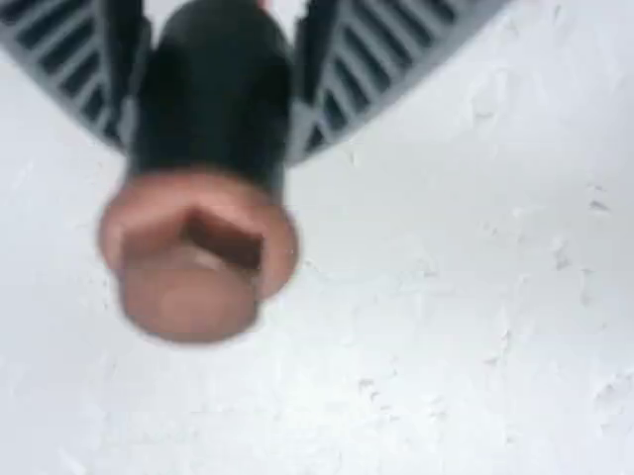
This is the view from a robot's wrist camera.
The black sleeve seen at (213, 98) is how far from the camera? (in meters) 0.104 meters.
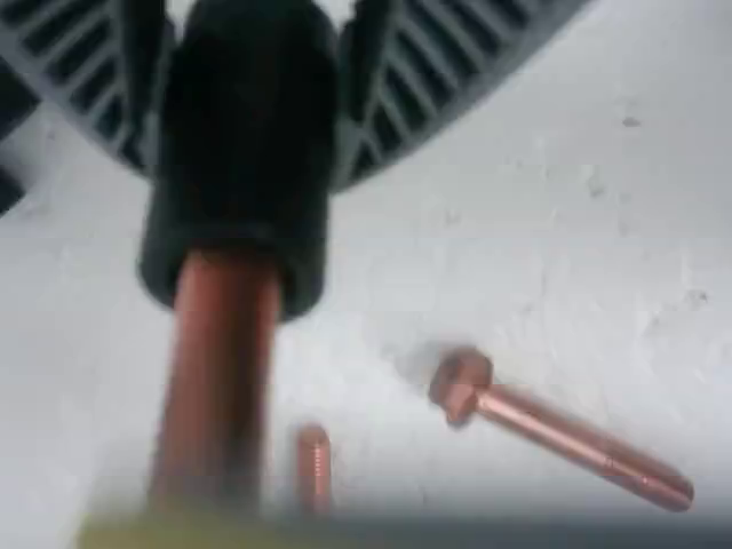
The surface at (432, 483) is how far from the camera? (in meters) 0.220 meters.
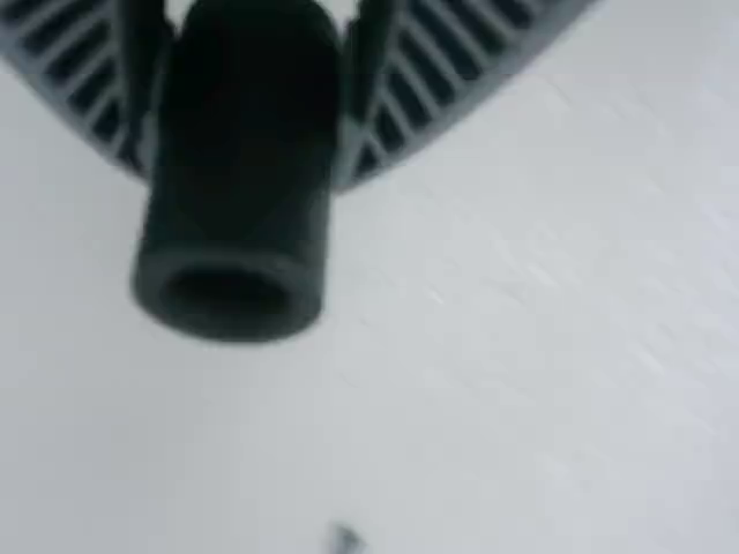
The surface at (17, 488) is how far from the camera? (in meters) 0.239 meters.
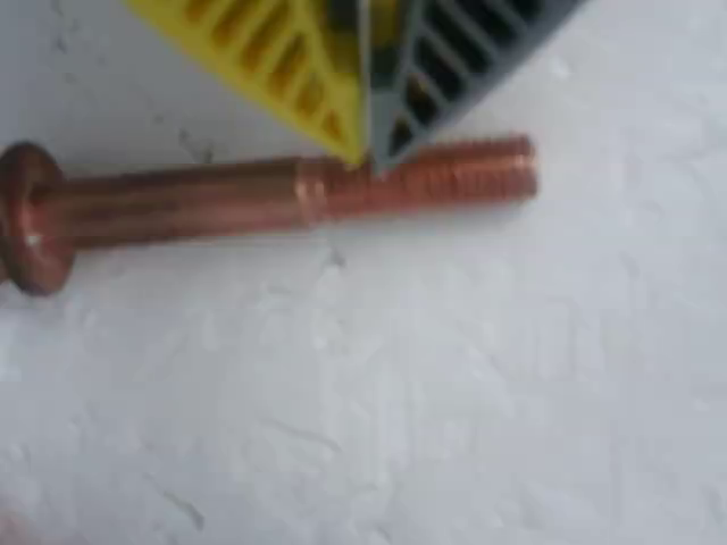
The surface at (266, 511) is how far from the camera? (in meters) 0.147 meters.
